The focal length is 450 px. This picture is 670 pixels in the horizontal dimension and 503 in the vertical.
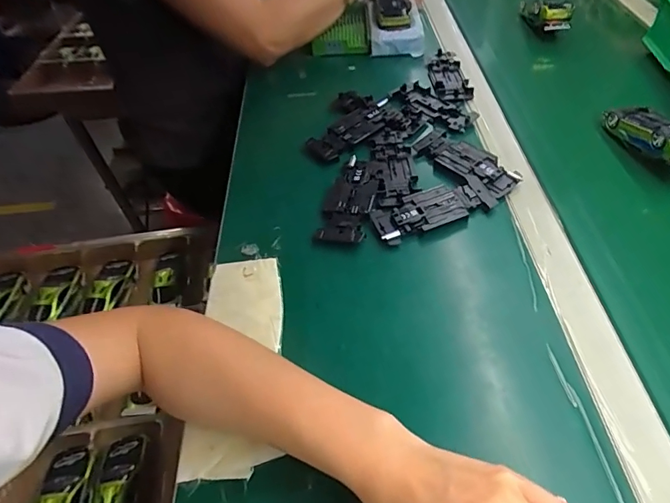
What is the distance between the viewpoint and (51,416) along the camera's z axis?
0.258 meters

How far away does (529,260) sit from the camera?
1.335 feet

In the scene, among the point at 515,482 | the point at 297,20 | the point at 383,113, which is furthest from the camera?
the point at 297,20

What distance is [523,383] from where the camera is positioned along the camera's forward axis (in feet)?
1.096

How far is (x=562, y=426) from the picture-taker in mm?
310

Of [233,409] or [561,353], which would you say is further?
[561,353]

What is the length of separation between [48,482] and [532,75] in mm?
887

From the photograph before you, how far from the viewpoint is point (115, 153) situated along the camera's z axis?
1.571 meters

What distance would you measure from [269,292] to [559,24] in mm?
613

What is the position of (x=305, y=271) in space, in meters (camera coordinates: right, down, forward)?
(-0.026, 0.018, 0.425)

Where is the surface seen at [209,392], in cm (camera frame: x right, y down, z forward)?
(-8.4, 9.6, 31.8)

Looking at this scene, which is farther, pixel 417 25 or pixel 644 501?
pixel 417 25

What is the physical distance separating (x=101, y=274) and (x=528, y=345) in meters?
0.665

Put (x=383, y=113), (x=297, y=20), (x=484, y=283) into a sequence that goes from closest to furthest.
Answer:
1. (x=484, y=283)
2. (x=383, y=113)
3. (x=297, y=20)

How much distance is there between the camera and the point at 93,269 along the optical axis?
2.518 feet

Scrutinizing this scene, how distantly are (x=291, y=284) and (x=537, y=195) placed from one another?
27.2cm

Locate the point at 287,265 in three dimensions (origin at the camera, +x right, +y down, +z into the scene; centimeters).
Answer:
(-4.4, 1.3, 43.4)

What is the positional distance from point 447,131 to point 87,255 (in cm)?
61.3

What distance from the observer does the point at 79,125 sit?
128.4cm

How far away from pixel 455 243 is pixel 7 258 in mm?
710

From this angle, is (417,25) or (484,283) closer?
(484,283)

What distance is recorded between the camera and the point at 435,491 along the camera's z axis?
0.229 metres

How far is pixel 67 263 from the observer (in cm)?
78.0
